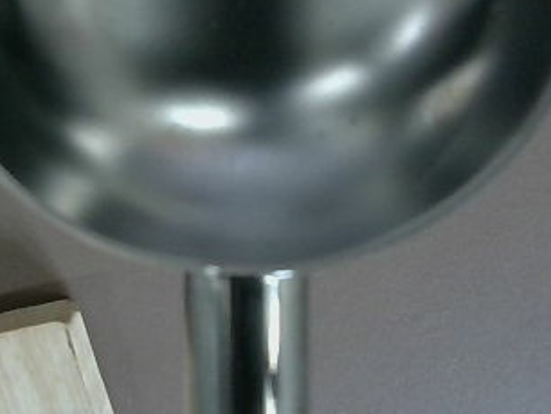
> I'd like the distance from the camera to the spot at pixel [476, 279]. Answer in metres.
It's about 0.270 metres away.
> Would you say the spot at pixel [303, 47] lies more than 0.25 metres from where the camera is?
No
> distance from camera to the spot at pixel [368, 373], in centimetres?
Somewhere near 27.9 centimetres.
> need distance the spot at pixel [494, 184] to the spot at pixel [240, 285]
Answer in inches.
I'd say 6.7 inches.
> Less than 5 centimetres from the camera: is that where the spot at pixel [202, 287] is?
No
